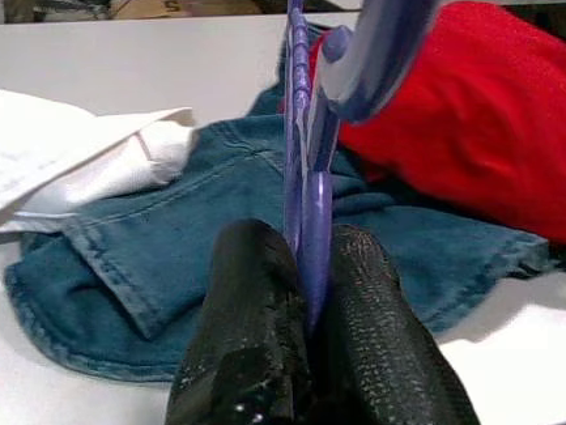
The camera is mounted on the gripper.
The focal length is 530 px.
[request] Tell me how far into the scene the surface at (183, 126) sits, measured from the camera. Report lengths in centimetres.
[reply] around 32.8 cm
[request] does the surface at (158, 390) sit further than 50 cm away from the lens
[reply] no
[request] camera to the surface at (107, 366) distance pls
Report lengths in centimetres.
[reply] around 22.8 cm
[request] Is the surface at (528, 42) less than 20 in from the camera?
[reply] yes
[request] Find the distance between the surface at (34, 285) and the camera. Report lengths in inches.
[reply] around 9.8 in
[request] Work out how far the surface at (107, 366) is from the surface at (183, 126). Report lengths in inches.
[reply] around 6.2 in
